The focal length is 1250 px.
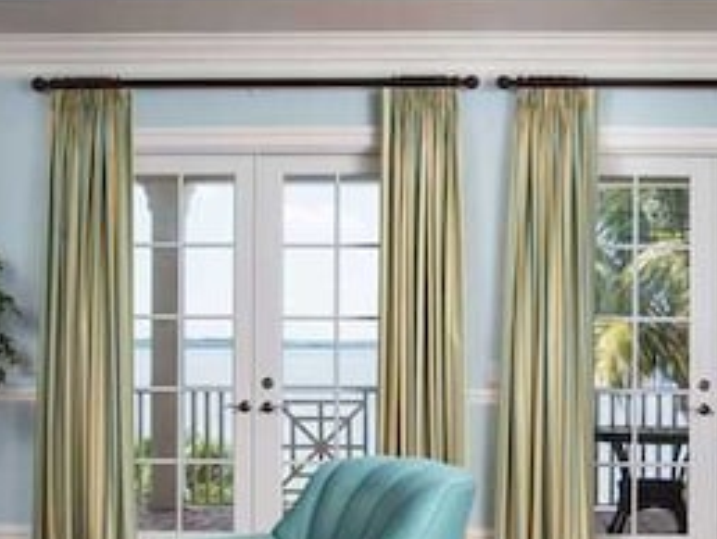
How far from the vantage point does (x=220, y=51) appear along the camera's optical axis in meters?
6.28

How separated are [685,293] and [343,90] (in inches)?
77.2

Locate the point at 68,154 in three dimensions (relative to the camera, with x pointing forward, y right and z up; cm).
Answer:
(629, -140, 55)

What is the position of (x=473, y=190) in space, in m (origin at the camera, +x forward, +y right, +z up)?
(6.15, 0.57, 0.38)

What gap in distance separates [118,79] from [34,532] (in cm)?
225

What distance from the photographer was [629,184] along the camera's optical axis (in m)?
6.15

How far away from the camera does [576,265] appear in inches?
235

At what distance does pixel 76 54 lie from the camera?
640 centimetres

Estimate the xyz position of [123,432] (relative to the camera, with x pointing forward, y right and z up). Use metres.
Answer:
(6.19, -1.14, -0.80)

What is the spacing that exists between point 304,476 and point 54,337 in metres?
1.39

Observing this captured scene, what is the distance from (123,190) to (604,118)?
2.36 m

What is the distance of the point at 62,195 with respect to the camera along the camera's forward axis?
627 centimetres

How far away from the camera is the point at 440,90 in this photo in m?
6.09

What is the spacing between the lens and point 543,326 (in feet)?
19.5

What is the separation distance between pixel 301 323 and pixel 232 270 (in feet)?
1.43

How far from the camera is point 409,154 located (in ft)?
19.9

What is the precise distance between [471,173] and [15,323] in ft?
7.78

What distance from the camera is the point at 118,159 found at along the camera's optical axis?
6257 mm
